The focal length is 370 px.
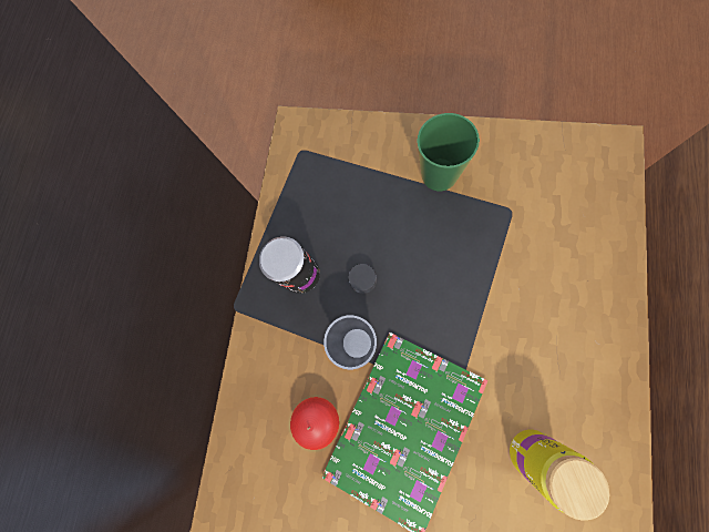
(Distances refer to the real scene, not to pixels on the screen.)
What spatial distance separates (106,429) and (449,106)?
1.676 meters

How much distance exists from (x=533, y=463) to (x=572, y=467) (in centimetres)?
5.5

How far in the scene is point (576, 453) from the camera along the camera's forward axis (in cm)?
42.5

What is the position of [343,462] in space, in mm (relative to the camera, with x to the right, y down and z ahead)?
(-16, 298, 560)

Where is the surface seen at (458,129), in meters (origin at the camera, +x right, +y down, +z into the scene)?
(0.162, -0.214, 0.578)

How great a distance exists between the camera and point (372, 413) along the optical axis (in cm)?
57.1

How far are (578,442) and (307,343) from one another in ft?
1.422

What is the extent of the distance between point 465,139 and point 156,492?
106.2 centimetres

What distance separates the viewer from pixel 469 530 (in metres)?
0.531

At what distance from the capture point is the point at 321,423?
52.4 cm

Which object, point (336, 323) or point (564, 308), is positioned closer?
point (336, 323)

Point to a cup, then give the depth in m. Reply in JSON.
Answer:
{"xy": [350, 341], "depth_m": 0.604}

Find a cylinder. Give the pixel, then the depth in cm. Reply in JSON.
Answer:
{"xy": [362, 278], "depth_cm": 60.0}

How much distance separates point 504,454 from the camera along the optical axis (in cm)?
54.7

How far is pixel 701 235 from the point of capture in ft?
2.007

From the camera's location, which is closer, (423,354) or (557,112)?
(423,354)

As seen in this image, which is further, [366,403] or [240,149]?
[240,149]

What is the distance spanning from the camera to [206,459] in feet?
1.946

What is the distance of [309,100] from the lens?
69.31 inches

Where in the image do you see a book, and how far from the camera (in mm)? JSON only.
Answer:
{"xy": [404, 432], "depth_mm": 560}
